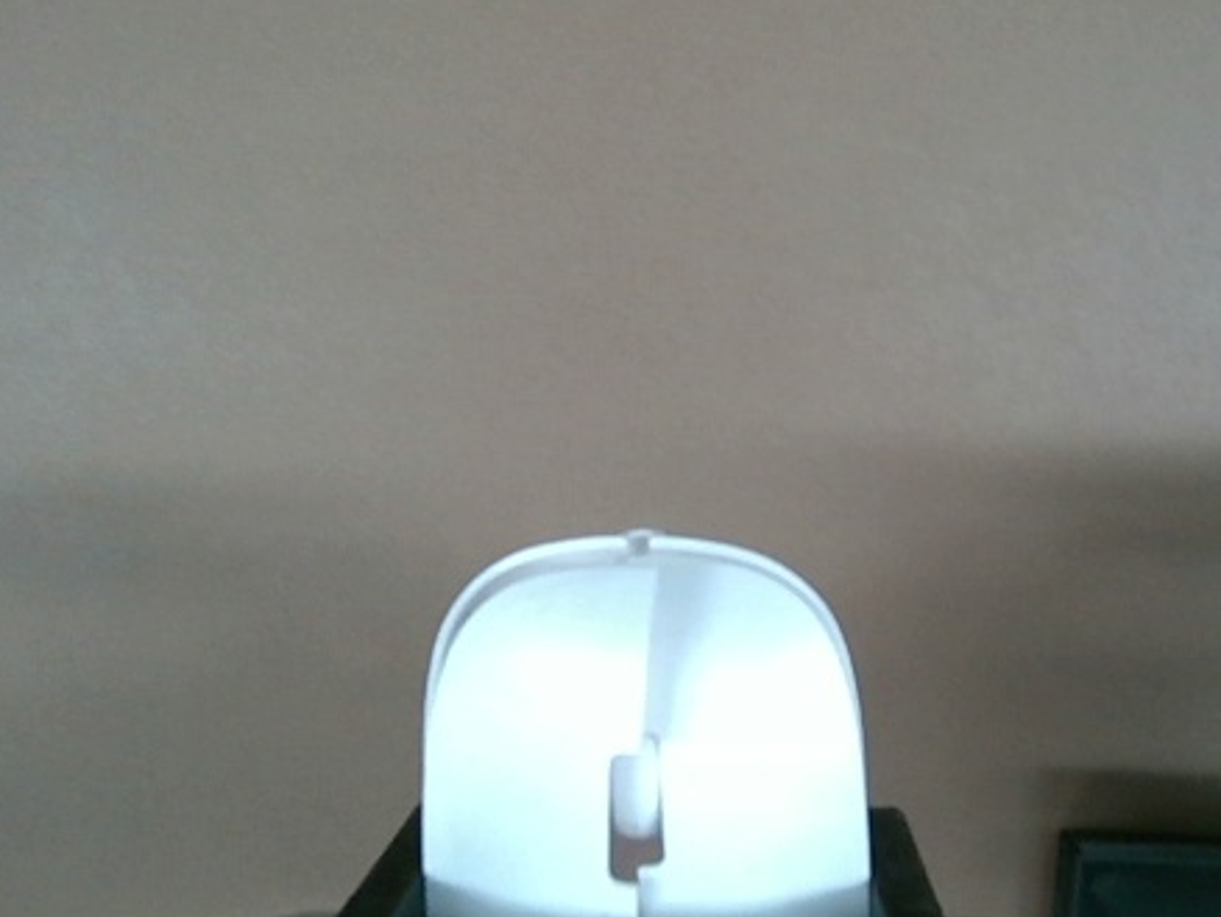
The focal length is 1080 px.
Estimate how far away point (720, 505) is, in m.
0.331
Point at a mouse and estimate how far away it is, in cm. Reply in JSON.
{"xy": [645, 840], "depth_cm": 13.2}
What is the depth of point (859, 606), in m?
0.335
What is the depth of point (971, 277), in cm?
32.8
